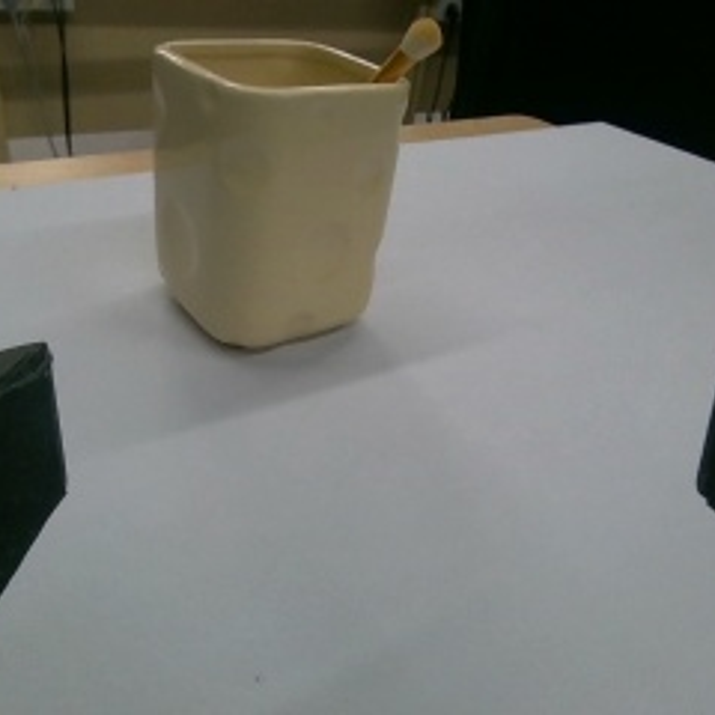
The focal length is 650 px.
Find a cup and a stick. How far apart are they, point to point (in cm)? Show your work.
Cup: pixel (278, 186), depth ≈ 23.3 cm
Stick: pixel (412, 49), depth ≈ 24.3 cm
Difference in the image plane ≈ 7.4 cm
Depth difference = 24.3 - 23.3 = 1.0 cm
Straight-line distance = sqrt(difference in the image plane^2 + depth difference^2) = sqrt(7.4^2 + 1.0^2) = 7.5 cm
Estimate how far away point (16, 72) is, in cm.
142.7
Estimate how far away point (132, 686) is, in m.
0.163
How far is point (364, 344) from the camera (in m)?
0.300
